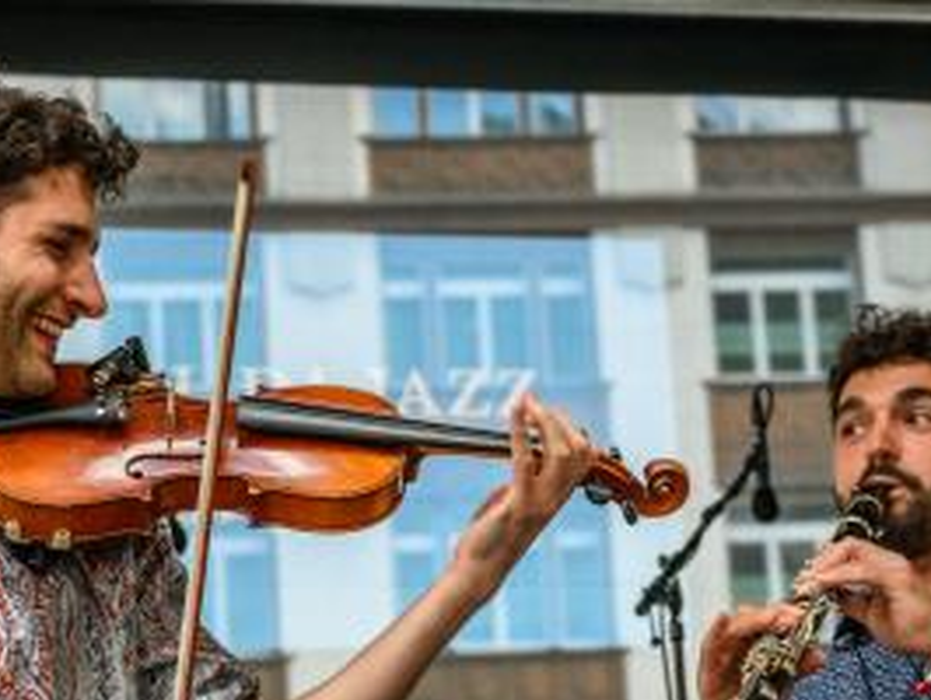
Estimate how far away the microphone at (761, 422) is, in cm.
526.8
